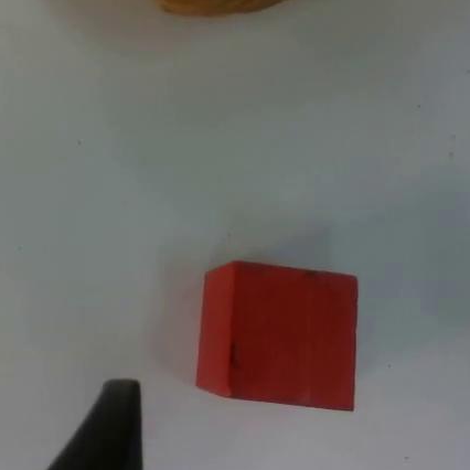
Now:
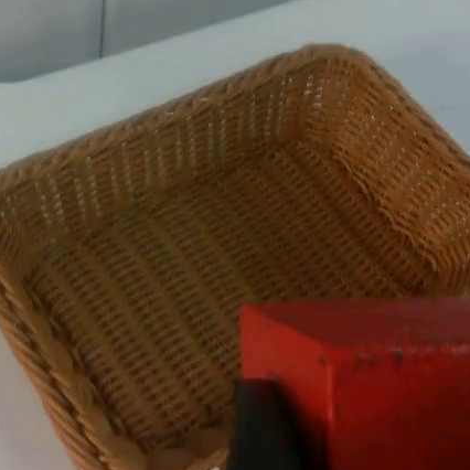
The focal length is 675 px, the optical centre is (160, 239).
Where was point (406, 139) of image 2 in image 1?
out of view
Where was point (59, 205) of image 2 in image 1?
out of view
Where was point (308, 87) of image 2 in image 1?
out of view
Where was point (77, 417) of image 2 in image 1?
out of view
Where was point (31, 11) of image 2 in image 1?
out of view
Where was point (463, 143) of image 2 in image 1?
out of view
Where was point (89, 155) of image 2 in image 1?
out of view
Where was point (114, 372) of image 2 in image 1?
out of view
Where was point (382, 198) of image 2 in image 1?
out of view
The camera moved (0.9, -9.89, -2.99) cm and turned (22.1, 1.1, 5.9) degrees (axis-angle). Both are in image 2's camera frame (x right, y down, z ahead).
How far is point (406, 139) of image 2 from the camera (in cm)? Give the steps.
In image 1: out of view, so can't triangulate
Estimated depth ≈ 43.2 cm
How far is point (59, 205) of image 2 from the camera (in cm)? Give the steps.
In image 1: out of view, so can't triangulate
Estimated depth ≈ 39.1 cm
